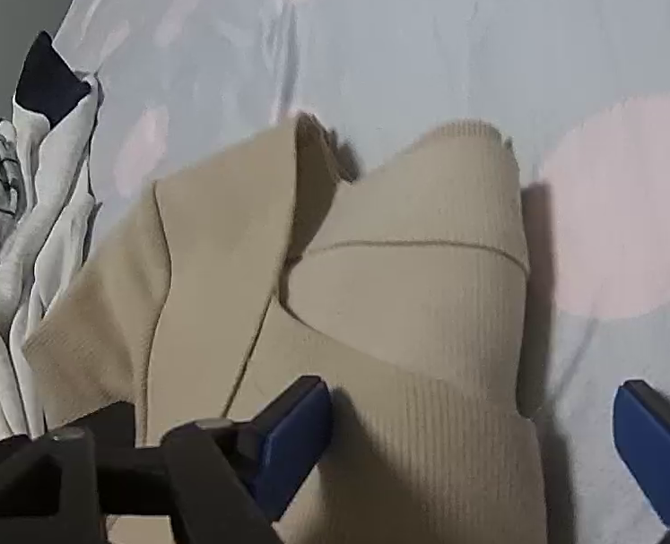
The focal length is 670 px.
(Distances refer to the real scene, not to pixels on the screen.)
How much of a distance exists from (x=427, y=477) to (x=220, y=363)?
8.9cm

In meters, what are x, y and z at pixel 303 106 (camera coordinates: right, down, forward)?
(-0.016, -0.074, 0.297)

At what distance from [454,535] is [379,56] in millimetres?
203

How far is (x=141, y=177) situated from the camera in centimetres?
41.3

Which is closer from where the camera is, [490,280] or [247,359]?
[490,280]

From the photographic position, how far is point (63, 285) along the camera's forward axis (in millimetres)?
430

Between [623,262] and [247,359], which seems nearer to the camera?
[623,262]

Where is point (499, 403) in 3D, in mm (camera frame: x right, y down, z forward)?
(33, 27, 131)

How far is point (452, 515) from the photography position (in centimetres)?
12.1

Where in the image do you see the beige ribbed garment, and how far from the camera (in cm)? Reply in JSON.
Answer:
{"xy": [387, 256], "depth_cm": 16.3}

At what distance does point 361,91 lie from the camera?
266 millimetres

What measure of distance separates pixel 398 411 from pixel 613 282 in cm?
6.3

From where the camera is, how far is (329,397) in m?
0.146

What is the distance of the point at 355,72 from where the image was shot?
27.5cm

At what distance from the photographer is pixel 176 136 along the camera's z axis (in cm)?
39.7

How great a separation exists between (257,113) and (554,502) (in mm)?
243

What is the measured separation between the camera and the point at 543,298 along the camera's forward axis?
0.541ft

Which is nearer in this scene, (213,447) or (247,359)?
(213,447)
